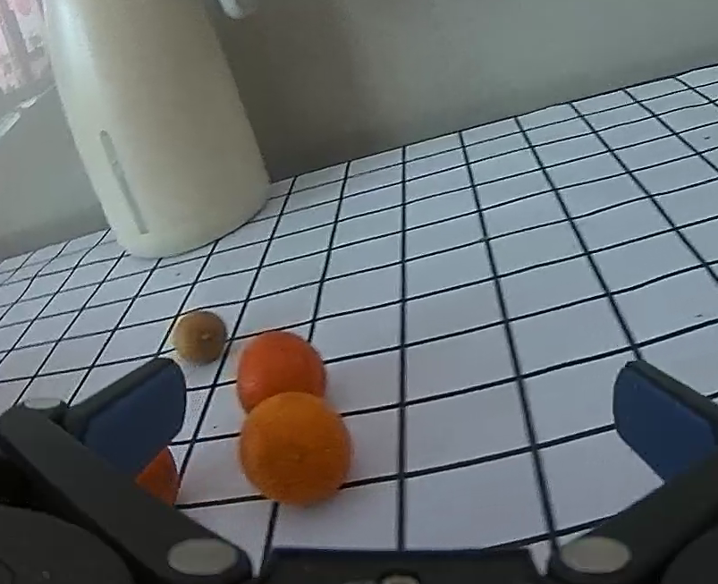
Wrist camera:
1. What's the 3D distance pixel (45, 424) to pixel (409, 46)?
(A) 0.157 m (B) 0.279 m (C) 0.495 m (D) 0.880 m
C
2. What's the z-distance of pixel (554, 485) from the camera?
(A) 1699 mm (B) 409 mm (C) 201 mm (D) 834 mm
C
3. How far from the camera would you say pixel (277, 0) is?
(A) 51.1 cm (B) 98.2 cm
A
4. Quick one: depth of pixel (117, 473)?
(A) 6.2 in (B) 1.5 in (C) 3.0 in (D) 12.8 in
C
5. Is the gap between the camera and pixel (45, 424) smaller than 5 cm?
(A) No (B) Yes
A
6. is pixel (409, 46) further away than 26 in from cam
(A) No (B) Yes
A
